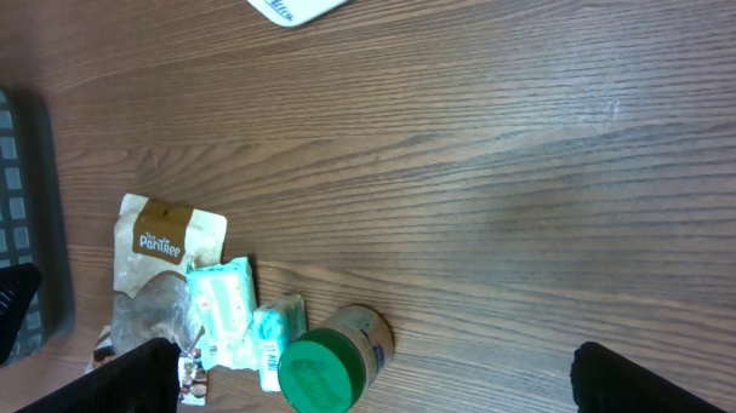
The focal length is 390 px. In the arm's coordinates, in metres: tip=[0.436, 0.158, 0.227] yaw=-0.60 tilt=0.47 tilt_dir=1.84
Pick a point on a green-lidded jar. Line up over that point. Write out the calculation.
Green-lidded jar: pixel (332, 362)
Spot straight below the gripper: (493, 225)
Gap right in the picture ≈ -0.100 m
Gap up in the picture ≈ -0.094 m
Picture right, in the arm's axes = (cos(yaw), sin(yaw)) = (cos(-0.60), sin(-0.60)) = (0.825, -0.565)
Picture up, in the arm's axes = (-sin(yaw), cos(yaw)) = (0.565, 0.825)
Move = gap right × picture right + gap up × picture up = -0.100 × (0.825, -0.565) + (-0.094) × (0.565, 0.825) = (-0.136, -0.021) m
New position = tip + move = (0.436, 0.158) + (-0.136, -0.021) = (0.300, 0.137) m
Distance to move = √((-0.136)² + (-0.021)²) = 0.138 m
Lined up before moving (within 0.02 m)? 0.138 ≥ 0.02, so no
